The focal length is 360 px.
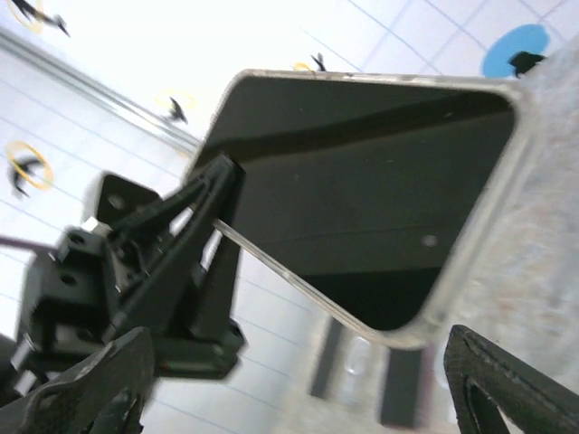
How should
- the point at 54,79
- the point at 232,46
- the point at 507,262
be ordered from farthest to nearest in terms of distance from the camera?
the point at 54,79
the point at 232,46
the point at 507,262

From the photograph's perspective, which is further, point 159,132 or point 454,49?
point 159,132

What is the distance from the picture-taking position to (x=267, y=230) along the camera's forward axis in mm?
133

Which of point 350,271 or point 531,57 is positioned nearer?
point 350,271

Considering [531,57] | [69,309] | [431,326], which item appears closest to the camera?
[431,326]

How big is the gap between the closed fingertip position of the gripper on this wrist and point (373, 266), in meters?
0.03

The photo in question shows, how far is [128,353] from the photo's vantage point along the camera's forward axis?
0.08 m

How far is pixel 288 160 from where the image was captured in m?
0.14

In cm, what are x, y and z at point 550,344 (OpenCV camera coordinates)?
(20.3, 10.1, 27.6)

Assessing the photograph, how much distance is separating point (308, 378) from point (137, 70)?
28.17 inches

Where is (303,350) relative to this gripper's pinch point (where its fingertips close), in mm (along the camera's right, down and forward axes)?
(19, 229, 607)

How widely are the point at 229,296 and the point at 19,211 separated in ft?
2.39

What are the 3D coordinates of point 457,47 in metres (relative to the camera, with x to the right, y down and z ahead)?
(0.241, -0.250, 0.514)

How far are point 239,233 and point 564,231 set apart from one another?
12.49 inches

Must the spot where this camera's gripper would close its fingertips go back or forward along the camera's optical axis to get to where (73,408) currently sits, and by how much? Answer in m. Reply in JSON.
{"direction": "back", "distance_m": 0.036}

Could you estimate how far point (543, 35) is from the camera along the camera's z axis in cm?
46.5

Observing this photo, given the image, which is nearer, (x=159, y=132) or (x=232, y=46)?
(x=232, y=46)

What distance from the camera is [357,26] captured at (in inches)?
21.26

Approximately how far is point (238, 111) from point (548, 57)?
1.631 feet

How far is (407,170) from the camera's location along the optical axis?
0.10 m

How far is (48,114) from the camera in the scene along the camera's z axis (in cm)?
77.7

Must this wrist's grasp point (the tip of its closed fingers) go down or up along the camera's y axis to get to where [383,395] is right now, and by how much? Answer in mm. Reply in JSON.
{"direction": "down", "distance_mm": 174}

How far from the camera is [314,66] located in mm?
619

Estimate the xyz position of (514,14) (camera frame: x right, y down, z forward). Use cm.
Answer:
(29.0, -26.7, 45.8)

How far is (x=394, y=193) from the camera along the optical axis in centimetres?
9.8

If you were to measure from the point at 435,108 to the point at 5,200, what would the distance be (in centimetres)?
83.7

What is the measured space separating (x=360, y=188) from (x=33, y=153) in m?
0.85
